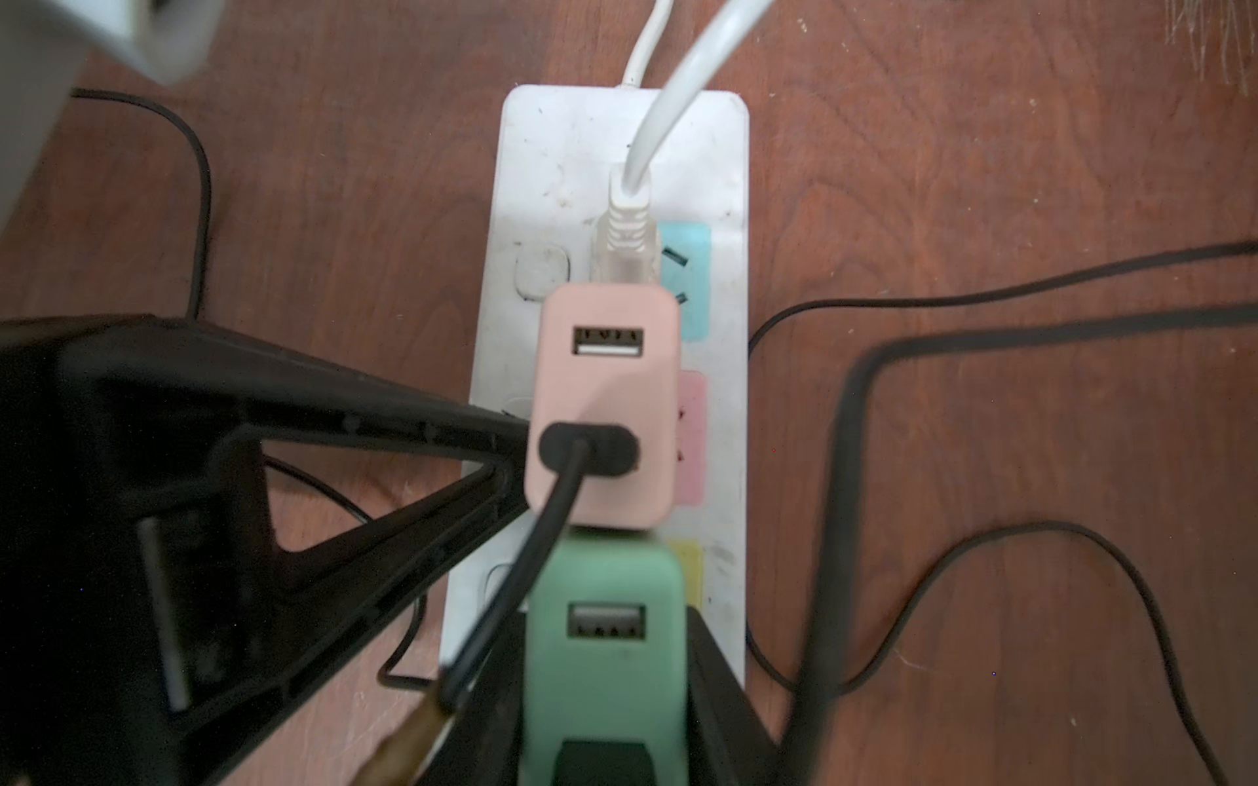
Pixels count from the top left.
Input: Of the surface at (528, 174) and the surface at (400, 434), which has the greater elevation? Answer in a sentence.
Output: The surface at (400, 434) is higher.
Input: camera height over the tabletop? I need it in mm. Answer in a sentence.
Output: It's 147 mm up.
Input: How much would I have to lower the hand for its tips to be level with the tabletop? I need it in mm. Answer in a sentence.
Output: The drop is 44 mm.
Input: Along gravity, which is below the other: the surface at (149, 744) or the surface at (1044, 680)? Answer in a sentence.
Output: It's the surface at (1044, 680).
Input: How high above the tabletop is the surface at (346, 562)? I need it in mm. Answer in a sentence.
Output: Its height is 55 mm.
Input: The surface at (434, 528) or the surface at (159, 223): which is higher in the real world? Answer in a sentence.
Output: It's the surface at (434, 528).
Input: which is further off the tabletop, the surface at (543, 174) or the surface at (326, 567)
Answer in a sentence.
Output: It's the surface at (326, 567).
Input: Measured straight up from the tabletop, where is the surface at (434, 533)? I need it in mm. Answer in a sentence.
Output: Its height is 50 mm.
